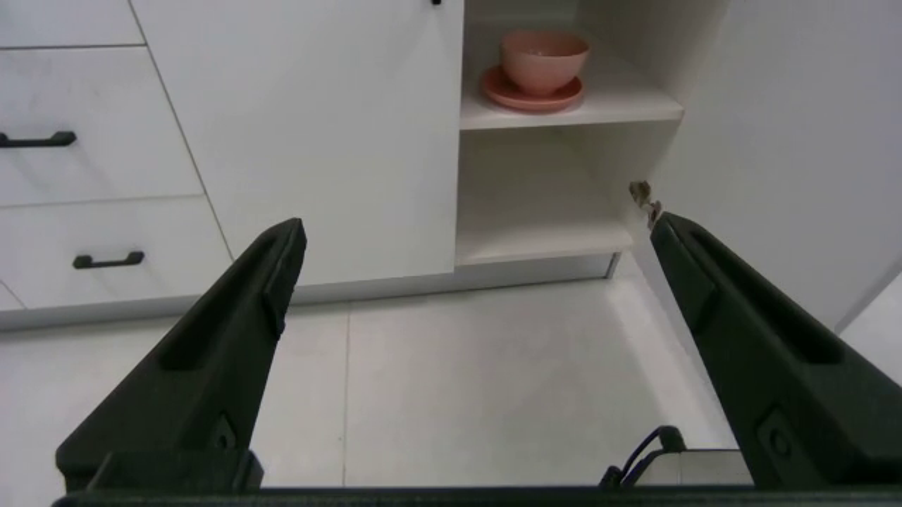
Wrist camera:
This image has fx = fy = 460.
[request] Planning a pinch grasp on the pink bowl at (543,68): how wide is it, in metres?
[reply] 0.125
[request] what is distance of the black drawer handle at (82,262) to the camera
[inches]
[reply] 28.6
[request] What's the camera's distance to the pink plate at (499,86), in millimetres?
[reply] 733
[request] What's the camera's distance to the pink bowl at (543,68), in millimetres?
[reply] 693
